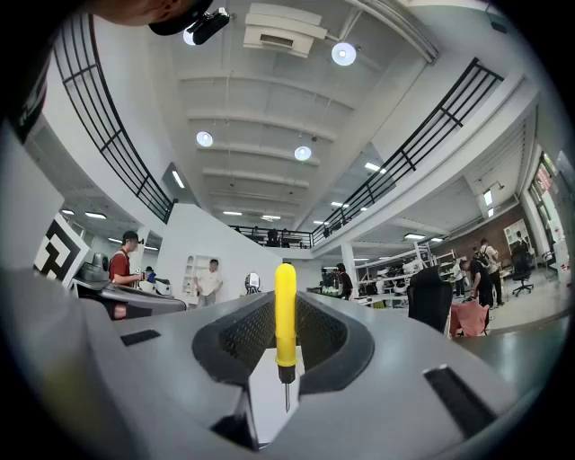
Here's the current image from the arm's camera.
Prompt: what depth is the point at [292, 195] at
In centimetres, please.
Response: 672.3cm

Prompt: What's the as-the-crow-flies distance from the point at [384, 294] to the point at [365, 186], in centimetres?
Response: 274.6cm

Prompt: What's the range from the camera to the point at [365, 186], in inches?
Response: 131.4in

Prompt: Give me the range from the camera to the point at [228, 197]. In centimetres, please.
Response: 658.6cm

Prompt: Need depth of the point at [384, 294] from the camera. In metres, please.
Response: 2.440m

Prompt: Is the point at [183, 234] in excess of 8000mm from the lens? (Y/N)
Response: N

